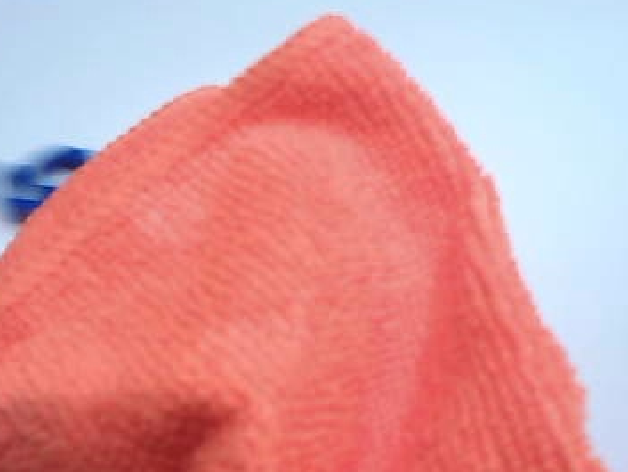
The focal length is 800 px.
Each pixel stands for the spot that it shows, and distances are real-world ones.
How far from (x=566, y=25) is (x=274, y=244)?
0.233m

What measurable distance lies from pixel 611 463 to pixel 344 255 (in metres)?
0.160

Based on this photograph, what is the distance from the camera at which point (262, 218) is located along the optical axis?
111 mm

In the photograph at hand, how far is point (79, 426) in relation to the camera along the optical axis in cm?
9.9

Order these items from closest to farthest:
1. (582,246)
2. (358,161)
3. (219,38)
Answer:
(358,161) → (582,246) → (219,38)

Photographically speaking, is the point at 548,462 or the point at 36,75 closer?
the point at 548,462

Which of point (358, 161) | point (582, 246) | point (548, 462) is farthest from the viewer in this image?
point (582, 246)

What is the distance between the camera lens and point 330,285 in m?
0.106

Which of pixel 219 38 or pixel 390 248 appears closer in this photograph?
pixel 390 248

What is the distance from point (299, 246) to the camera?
10.8 centimetres

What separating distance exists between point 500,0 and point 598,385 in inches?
5.81

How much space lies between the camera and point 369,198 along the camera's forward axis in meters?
0.115

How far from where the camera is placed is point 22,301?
0.372ft

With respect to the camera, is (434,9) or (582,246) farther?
(434,9)

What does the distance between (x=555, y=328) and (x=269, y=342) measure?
0.170 m

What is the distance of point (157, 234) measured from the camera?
0.113 metres

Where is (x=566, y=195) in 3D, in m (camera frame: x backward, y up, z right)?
(-0.272, 0.013, 0.084)

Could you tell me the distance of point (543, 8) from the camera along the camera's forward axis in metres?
0.308

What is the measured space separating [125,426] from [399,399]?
35 millimetres

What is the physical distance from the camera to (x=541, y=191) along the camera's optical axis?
0.891 ft

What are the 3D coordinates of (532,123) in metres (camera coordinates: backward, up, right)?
(-0.284, 0.038, 0.075)

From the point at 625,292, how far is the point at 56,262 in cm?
19.6

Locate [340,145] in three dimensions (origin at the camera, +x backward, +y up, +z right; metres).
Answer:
(-0.121, 0.013, 0.004)
